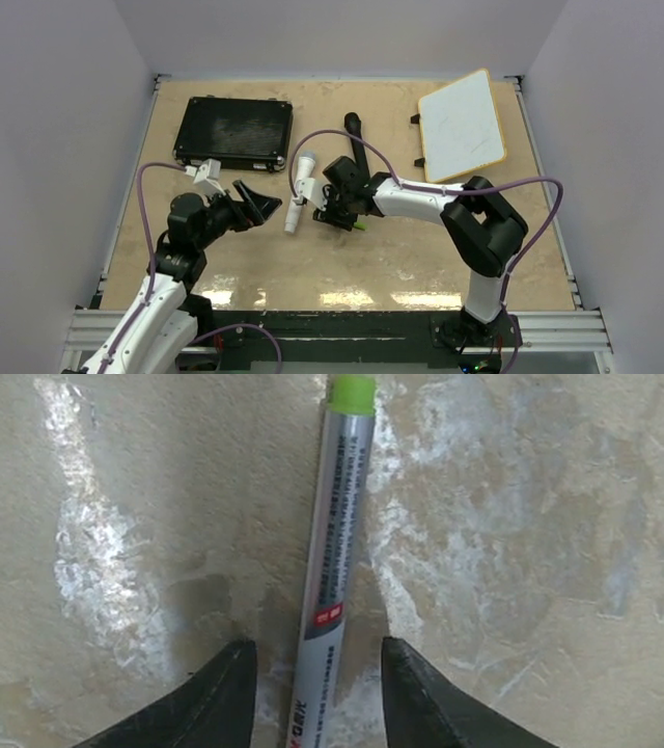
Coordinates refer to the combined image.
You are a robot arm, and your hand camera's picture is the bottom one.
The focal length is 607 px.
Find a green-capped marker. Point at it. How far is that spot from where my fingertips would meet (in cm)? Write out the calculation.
Where the fingertips would meet: at (314, 650), depth: about 14.9 cm
Green-capped marker: at (335, 537), depth: about 13.6 cm
Forward = object depth - fingertip depth = 13.6 - 14.9 = -1.3 cm
Right of the fingertips: about 0.5 cm
Down from the fingertips: about -2.7 cm
Distance = sqrt(forward^2 + right^2 + down^2) = sqrt((-1.3)^2 + 0.5^2 + (-2.7)^2) = 3.0 cm
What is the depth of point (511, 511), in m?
0.15
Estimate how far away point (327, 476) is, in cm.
13.3
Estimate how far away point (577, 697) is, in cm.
16.9
